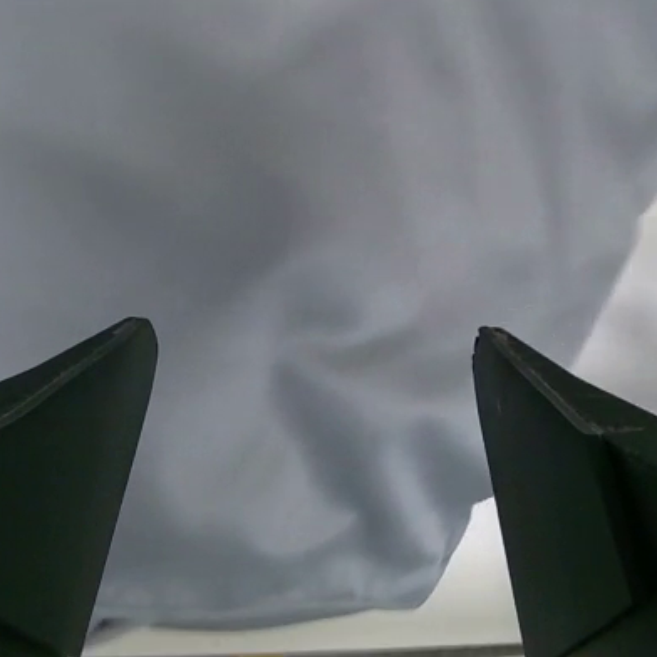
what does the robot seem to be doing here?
it seems to be handling or getting ready to grab a piece of grey cloth.
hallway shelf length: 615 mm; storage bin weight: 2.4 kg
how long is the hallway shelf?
615 mm
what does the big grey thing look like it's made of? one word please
fabric
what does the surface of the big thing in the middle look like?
plain with soft wrinkles
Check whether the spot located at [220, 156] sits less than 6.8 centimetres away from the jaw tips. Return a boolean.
false
